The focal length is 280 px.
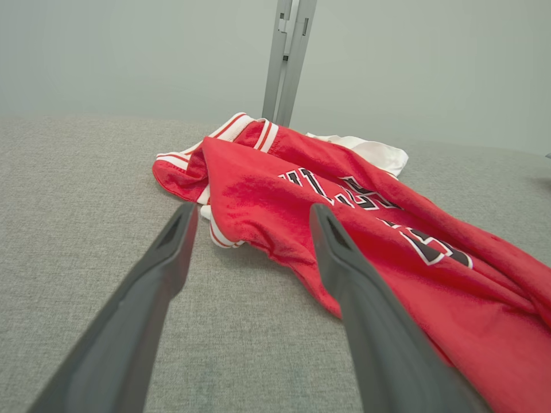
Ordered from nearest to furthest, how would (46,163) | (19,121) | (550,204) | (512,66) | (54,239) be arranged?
(54,239), (46,163), (19,121), (550,204), (512,66)

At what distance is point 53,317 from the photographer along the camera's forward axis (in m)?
0.153

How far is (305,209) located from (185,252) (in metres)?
0.136

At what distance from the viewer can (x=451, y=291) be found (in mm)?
220

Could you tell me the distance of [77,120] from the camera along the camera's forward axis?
1.170 feet

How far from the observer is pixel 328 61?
26.48 inches

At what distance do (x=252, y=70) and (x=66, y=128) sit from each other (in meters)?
0.462

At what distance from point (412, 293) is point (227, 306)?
0.129m

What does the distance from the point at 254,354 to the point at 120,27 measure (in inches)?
27.45

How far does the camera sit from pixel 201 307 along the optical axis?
0.178 meters

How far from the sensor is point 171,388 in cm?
14.5

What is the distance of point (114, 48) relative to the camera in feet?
1.894

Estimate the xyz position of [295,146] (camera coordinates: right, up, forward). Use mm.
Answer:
(21, 64, 300)

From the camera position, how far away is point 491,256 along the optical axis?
0.746 feet

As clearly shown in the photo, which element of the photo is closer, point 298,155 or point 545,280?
point 545,280

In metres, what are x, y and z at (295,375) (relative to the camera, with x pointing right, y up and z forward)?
(0.011, -0.097, 0.163)

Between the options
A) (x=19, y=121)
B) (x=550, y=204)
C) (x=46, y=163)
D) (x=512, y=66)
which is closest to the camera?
(x=46, y=163)

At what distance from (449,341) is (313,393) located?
9.0 cm

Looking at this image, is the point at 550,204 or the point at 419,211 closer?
the point at 419,211

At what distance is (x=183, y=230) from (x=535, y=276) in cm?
25.3

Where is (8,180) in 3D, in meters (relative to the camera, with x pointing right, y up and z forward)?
(-0.250, 0.024, 0.231)

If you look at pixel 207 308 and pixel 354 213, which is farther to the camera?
pixel 354 213

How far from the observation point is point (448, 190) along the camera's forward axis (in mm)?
348
